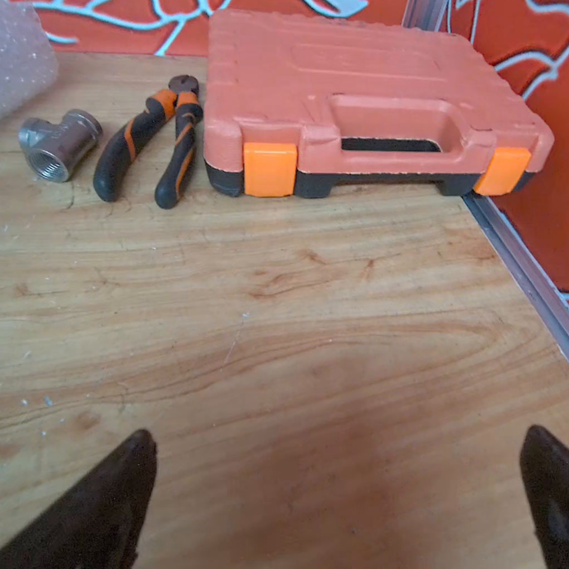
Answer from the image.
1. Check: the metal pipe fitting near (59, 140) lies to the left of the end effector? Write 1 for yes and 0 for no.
1
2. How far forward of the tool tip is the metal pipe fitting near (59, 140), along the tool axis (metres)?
approximately 0.189 metres
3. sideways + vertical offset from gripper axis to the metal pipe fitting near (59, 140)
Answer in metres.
left: 0.192 metres / up: 0.028 metres
